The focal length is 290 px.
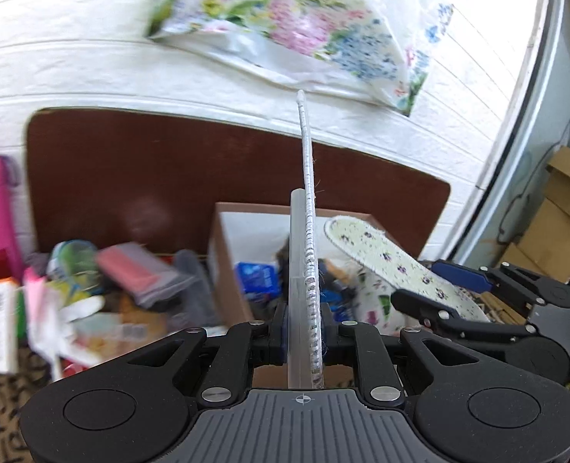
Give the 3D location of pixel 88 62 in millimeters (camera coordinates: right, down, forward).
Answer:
(-263, -224, 263)

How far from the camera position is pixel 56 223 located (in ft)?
1.123

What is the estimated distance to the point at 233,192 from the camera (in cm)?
43.6

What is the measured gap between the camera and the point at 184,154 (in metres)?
0.376

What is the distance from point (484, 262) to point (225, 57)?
1.289m

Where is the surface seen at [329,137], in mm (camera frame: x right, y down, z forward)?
(76, -165, 478)

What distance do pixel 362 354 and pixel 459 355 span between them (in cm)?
3.2

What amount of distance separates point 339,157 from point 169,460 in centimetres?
47.5

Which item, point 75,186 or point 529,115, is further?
point 529,115

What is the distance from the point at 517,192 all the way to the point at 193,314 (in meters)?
1.207

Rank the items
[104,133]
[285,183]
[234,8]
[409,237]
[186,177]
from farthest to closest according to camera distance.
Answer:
[409,237]
[285,183]
[186,177]
[104,133]
[234,8]

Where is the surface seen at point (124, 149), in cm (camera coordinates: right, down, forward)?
(-22.0, -11.3, 33.8)

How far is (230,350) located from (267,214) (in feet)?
1.285

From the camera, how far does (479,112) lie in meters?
0.585

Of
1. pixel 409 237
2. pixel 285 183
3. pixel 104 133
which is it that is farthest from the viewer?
pixel 409 237

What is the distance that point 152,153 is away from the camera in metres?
0.357

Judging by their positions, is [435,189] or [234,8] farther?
[435,189]

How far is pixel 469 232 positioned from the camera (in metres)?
0.830

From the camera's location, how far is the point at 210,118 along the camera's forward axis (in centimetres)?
38.4

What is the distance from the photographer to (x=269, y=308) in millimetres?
364

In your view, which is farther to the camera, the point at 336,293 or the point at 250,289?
the point at 336,293

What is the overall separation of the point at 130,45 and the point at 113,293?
341 millimetres

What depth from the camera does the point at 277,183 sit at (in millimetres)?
455
